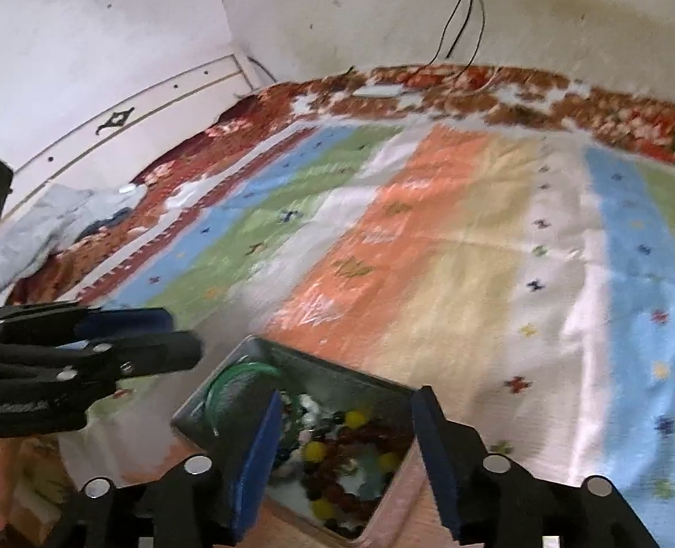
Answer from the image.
Q: How far from the surface at (475, 321) is the surface at (592, 143)? Measure in cm.
A: 56.8 centimetres.
Q: Please give distance of the surface at (656, 312) from the surface at (529, 446). Measure in cm.
A: 21.1 centimetres.
Q: Say the depth of the surface at (529, 446). Measure in cm.
A: 18.9 centimetres.
Q: What distance separates the surface at (383, 500) from the camera? Measure in cm.
A: 13.1 centimetres.
